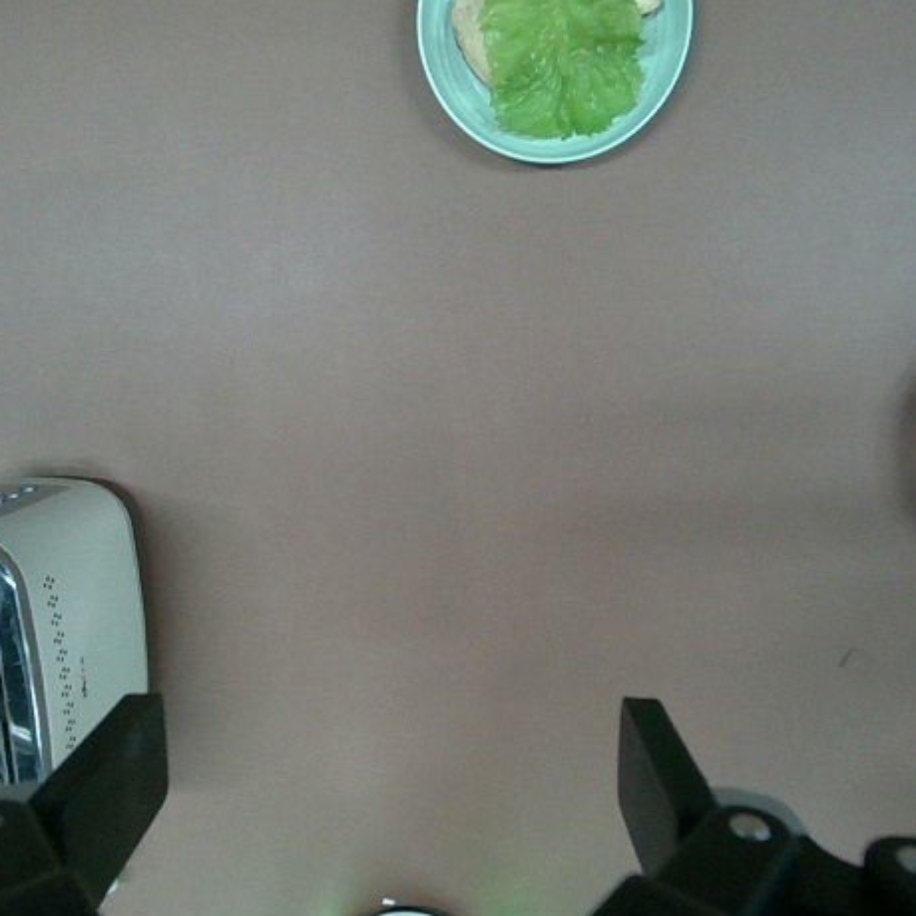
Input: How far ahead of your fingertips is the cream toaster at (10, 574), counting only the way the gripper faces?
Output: 327 millimeters.
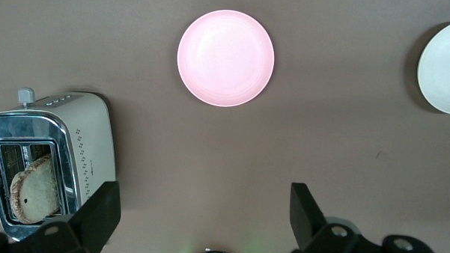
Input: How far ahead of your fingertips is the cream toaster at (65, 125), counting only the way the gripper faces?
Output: 325 millimeters.
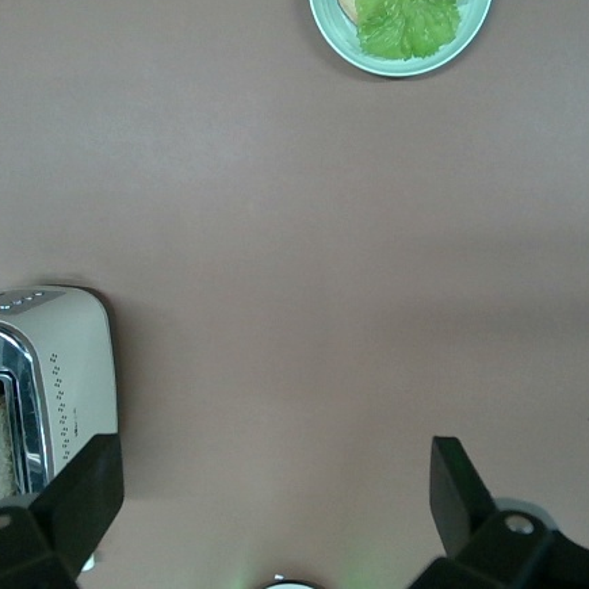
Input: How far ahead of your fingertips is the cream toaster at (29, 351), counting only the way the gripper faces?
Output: 327 millimeters.
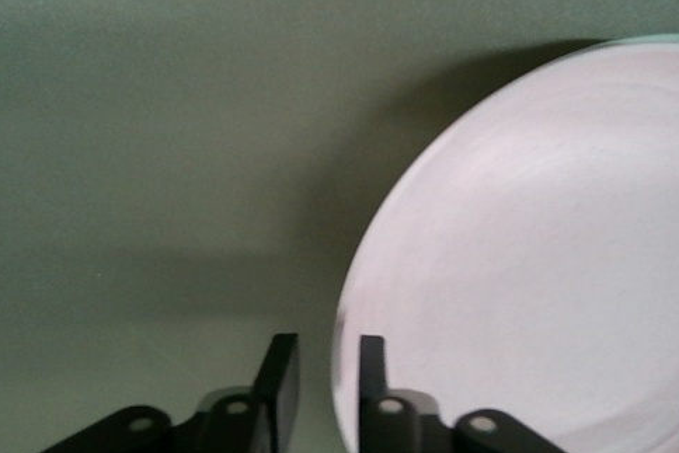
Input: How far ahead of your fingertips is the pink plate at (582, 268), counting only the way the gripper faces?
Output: 45 millimeters.
